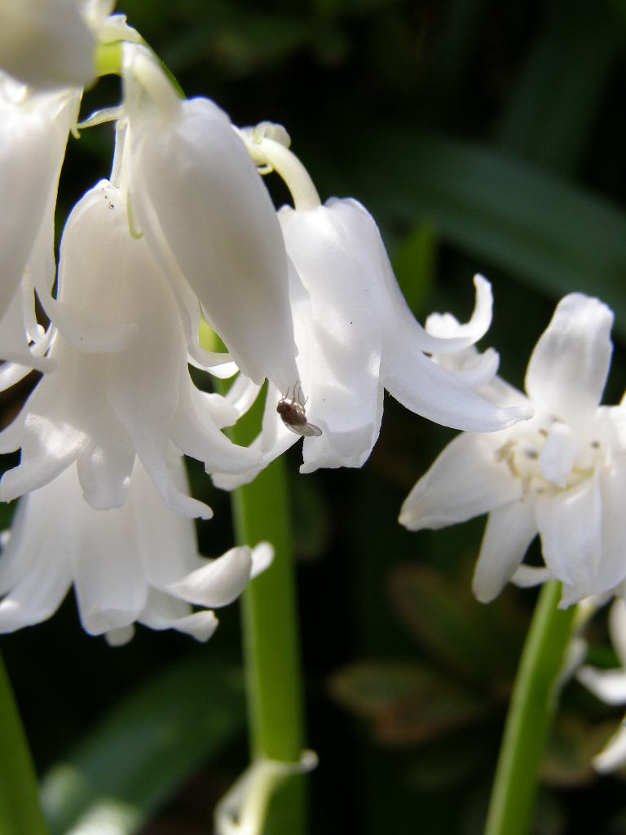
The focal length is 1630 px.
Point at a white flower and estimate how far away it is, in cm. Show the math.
Position in the image: (209, 220)
Endpoints: (131, 47), (284, 386)
Apparent span = sqrt((284 - 131)^2 + (386 - 47)^2) = 372 px
Real span ≈ 2.1 cm
Depth = focal length * real span / apparent span = 1630 * 2.1 / 372 = 9.2 cm
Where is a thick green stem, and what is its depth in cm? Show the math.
Position in the image: (271, 620)
Endpoints: (264, 470), (279, 758)
Apparent span = sqrt((279 - 264)^2 + (758 - 470)^2) = 288 px
Real span ≈ 2.4 cm
Depth = focal length * real span / apparent span = 1630 * 2.4 / 288 = 13.6 cm
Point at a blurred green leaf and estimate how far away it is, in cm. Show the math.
Position in the image: (404, 700)
Endpoints: (328, 683), (482, 717)
Apparent span = sqrt((482 - 328)^2 + (717 - 683)^2) = 158 px
Real span ≈ 1.7 cm
Depth = focal length * real span / apparent span = 1630 * 1.7 / 158 = 17.5 cm
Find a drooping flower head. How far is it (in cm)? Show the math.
Position in the image: (358, 329)
Endpoints: (266, 126), (430, 419)
Apparent span = sqrt((430 - 266)^2 + (419 - 126)^2) = 336 px
Real span ≈ 2.1 cm
Depth = focal length * real span / apparent span = 1630 * 2.1 / 336 = 10.2 cm
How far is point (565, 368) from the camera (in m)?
0.116
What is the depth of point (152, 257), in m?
0.100
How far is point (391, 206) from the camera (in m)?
0.213
